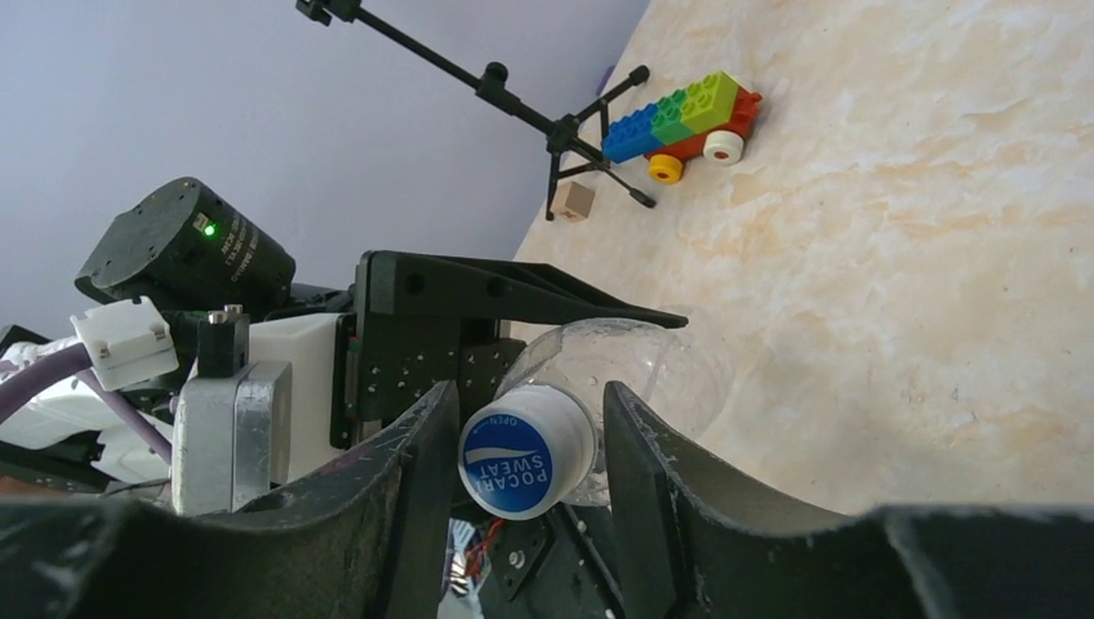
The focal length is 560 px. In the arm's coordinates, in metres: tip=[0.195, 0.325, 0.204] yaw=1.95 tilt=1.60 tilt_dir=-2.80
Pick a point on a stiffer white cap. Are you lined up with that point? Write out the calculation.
Stiffer white cap: pixel (527, 451)
Going straight down, the gripper lands at: (902, 546)
Error right in the image ~ 0.002 m
Error up in the image ~ -0.020 m (as if seen from straight overhead; perspective puts the point's pixel above the landing spot)
Image right, in the arm's axes = (cos(yaw), sin(yaw)) = (cos(1.95), sin(1.95)) = (-0.370, 0.929)
Image up, in the arm's axes = (-sin(yaw), cos(yaw)) = (-0.929, -0.370)
Move = error right * image right + error up * image up = 0.002 * (-0.370, 0.929) + (-0.020) * (-0.929, -0.370) = (0.018, 0.009) m
New position = tip + move = (0.195, 0.325) + (0.018, 0.009) = (0.213, 0.334) m
Distance to move = sqrt(0.018**2 + 0.009**2) = 0.02012 m
Lined up (within 0.02 m)? 0.02012 >= 0.02, so no
